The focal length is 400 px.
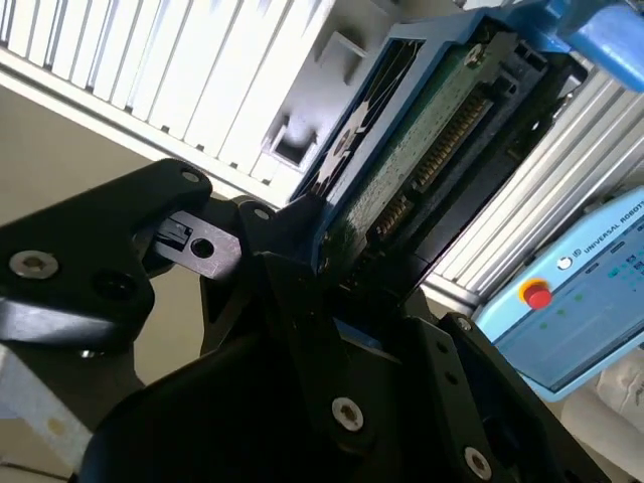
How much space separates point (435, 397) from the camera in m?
0.077

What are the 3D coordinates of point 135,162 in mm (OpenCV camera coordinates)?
(-611, -269, 1286)

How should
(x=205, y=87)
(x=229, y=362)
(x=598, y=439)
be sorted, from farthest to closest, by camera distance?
(x=598, y=439)
(x=205, y=87)
(x=229, y=362)

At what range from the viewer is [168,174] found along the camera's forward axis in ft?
0.327

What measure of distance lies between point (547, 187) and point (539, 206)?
2.5 centimetres

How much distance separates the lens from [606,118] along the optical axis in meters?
0.428

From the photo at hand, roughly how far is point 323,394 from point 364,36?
389 mm

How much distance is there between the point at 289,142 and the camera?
425 mm

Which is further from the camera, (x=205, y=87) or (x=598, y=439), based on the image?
(x=598, y=439)

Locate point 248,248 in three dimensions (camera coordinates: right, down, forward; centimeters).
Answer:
(-1.8, 0.1, 9.7)

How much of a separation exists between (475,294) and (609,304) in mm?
168

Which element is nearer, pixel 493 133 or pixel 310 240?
pixel 493 133

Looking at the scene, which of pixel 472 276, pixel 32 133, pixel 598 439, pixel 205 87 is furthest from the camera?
pixel 32 133

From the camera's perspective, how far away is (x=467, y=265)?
20.38 inches

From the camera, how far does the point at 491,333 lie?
1.704ft

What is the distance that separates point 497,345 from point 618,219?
0.698 feet

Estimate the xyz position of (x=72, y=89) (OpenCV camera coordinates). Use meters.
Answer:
(-0.255, -0.159, 0.401)

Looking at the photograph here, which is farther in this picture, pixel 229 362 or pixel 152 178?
pixel 152 178

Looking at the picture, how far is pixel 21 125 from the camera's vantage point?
1222 millimetres

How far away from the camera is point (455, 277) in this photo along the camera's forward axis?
52.6cm

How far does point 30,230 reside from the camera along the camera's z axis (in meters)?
0.068

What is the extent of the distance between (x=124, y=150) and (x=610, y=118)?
1279 millimetres

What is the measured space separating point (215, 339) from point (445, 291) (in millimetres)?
487
